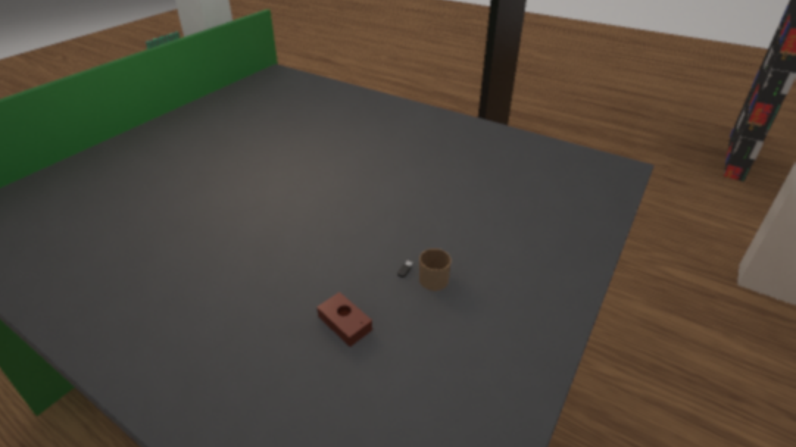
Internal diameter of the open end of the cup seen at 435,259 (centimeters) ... 5.7
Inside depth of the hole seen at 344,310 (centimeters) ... 1.6
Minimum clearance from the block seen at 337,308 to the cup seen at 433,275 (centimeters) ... 13.9
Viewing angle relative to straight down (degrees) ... 50
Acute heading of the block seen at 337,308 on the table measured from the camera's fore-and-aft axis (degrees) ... 45
